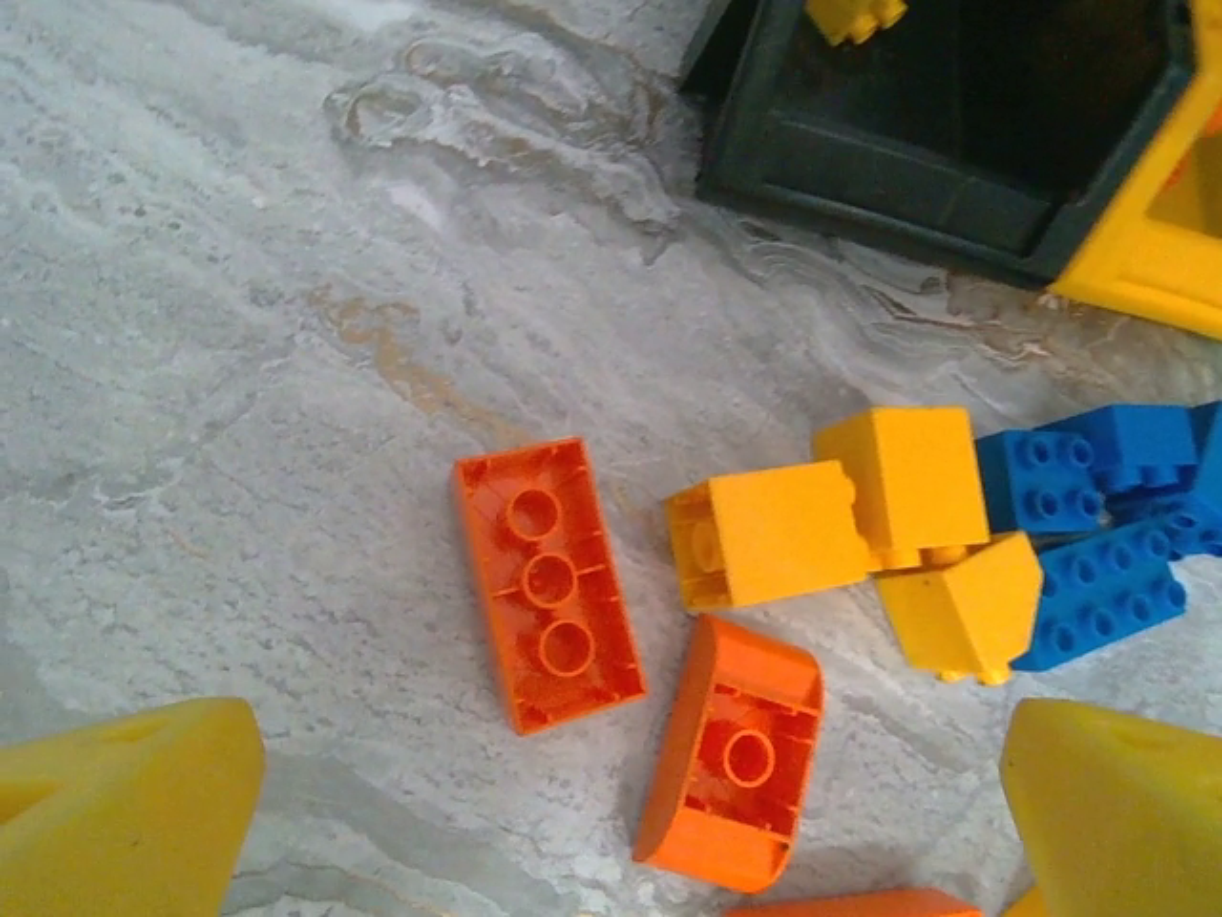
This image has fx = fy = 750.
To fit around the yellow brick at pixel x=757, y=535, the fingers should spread 1.2 in.
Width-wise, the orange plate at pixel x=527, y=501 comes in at 1.3 in.
